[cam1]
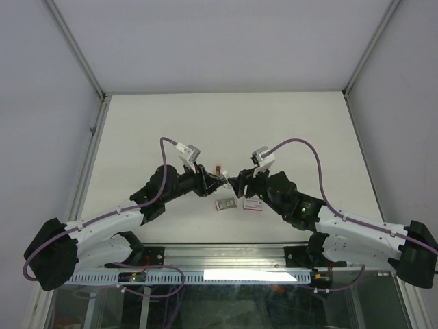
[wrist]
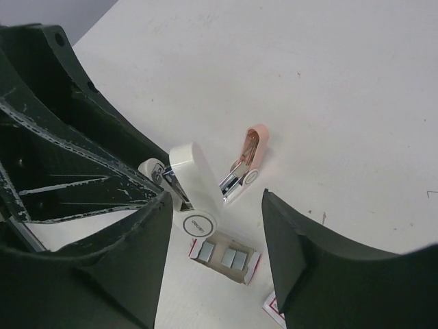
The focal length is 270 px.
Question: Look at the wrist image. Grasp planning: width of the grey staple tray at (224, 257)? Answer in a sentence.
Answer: That'd be about 4.0 cm.

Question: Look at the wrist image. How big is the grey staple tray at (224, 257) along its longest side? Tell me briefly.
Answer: 7.3 cm end to end.

